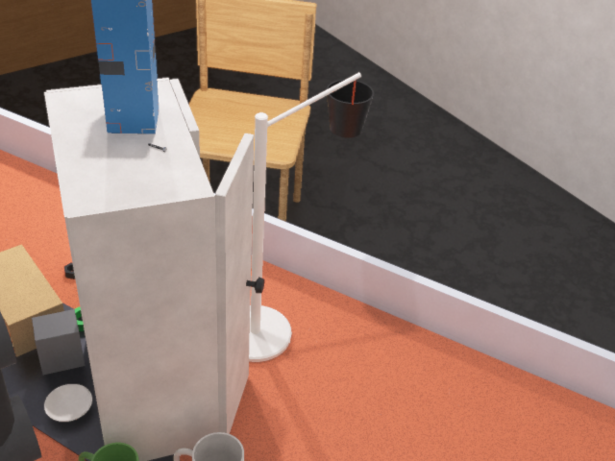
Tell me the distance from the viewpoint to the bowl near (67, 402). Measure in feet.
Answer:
4.7 feet
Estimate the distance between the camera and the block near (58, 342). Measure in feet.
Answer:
4.7 feet
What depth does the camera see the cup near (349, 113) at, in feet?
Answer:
4.3 feet
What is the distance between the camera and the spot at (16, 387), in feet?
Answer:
4.8 feet
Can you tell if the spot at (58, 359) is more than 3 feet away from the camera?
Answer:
yes
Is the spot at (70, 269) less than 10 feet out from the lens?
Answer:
yes
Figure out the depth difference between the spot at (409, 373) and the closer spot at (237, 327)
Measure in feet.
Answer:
0.8 feet
